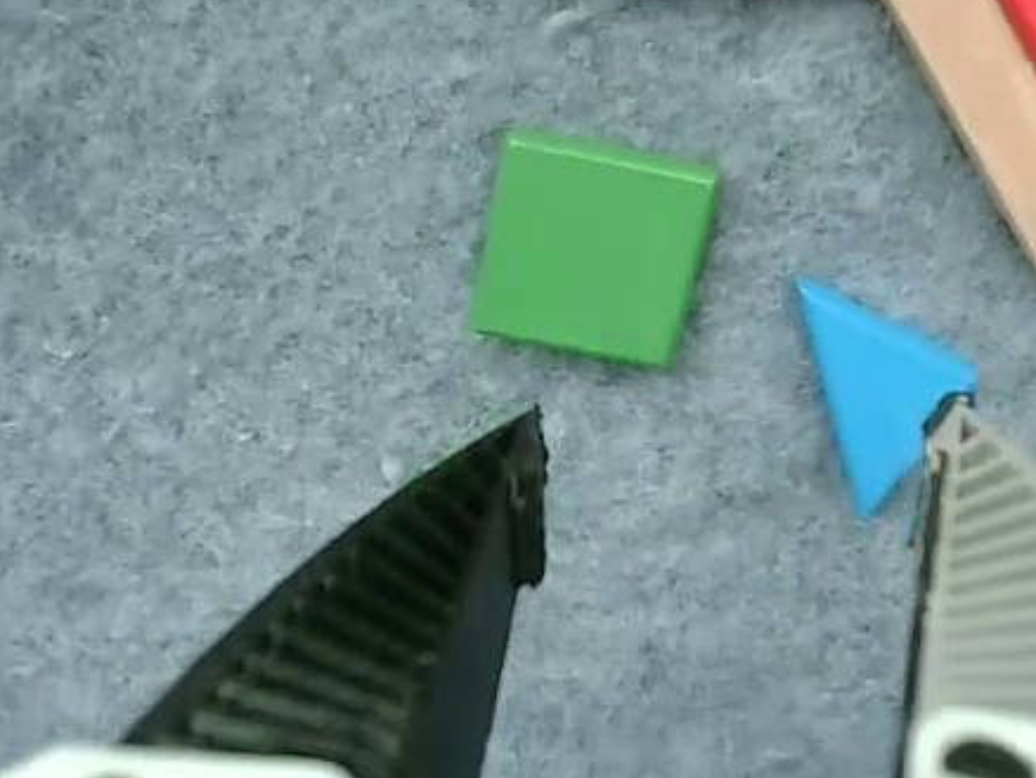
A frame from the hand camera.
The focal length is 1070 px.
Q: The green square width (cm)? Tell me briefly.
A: The green square measures 4cm across.
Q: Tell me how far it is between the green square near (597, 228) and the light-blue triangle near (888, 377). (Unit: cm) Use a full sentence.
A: A straight line from the green square near (597, 228) to the light-blue triangle near (888, 377) would be 6cm long.
